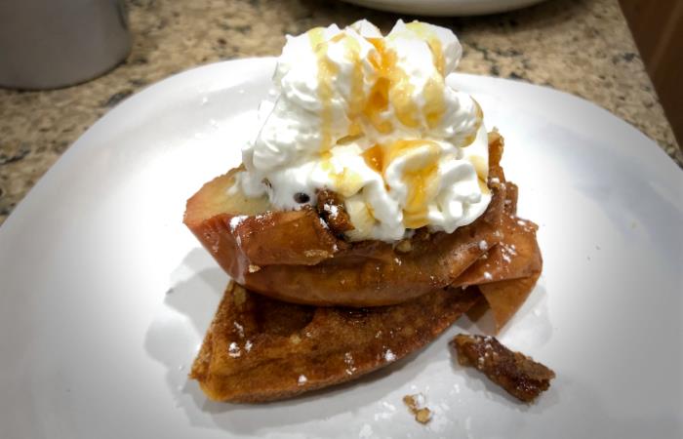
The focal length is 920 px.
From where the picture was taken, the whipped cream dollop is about 28 cm away.
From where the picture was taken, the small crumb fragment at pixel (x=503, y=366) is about 29 cm away.
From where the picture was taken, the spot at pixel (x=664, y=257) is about 31 cm away.
